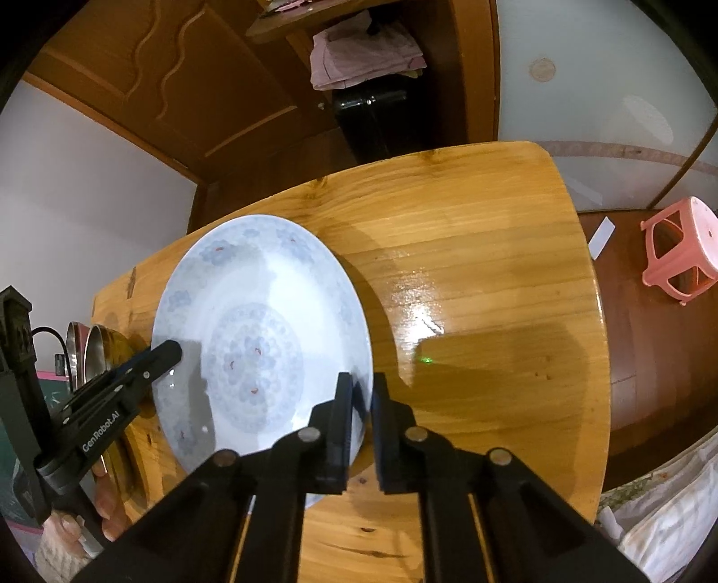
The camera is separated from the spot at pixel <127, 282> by 10.5 inches.
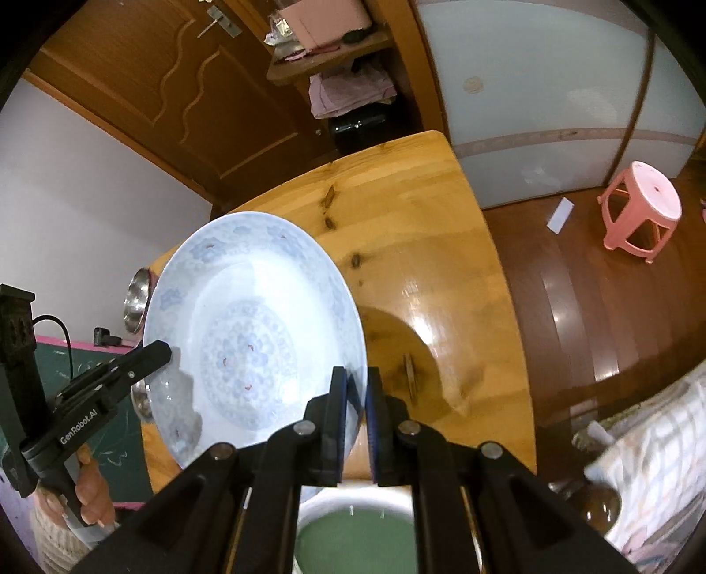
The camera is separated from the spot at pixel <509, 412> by 7.6 inches.
